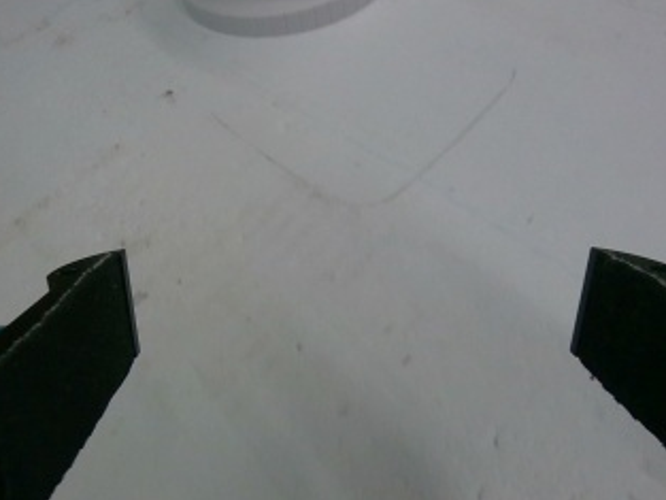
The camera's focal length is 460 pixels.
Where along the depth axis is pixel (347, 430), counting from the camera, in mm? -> 173 millimetres.
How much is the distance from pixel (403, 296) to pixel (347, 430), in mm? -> 60 millimetres.
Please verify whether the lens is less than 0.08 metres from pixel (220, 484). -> No.
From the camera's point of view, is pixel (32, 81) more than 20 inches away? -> No.
